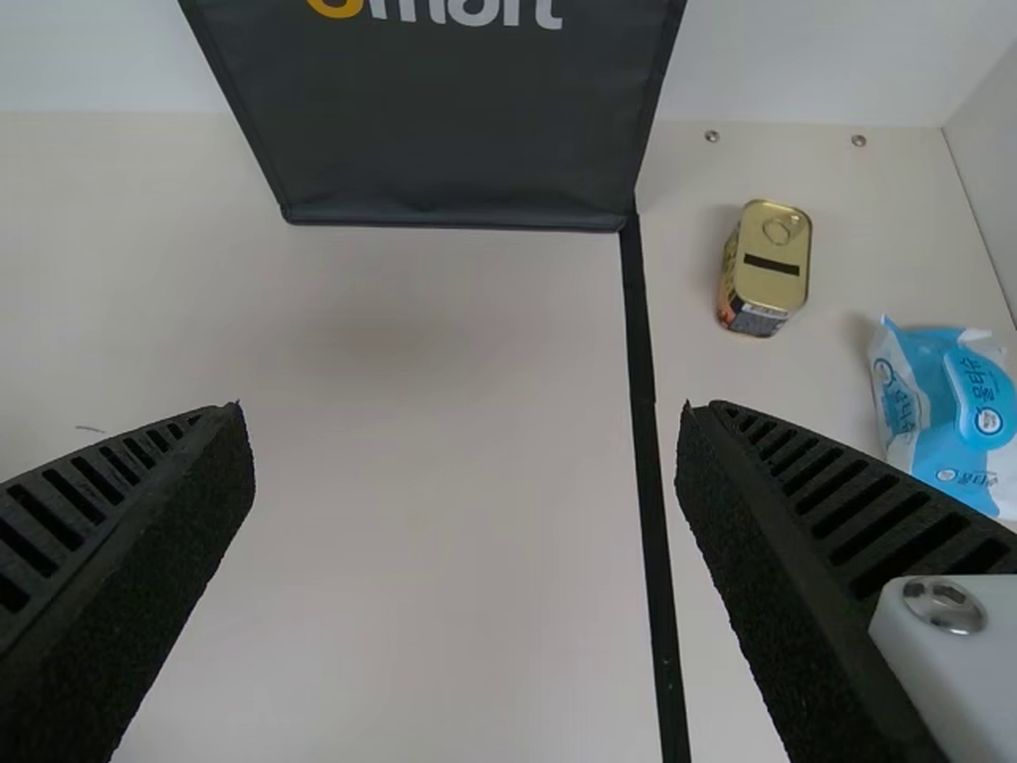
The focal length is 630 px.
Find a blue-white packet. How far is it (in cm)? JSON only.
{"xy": [944, 396], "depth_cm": 41.8}
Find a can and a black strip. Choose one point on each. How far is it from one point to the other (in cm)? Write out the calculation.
Can: at (768, 250), depth: about 47.6 cm
Black strip: at (672, 722), depth: about 38.4 cm
Gap in the image plane: about 32.7 cm
Depth gap = 47.6 - 38.4 = 9.2 cm
Total distance = sqrt(gap in the image plane^2 + depth gap^2) = sqrt(32.7^2 + 9.2^2) = 34.0 cm
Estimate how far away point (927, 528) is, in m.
0.074
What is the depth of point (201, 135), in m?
0.575
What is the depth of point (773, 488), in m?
0.087
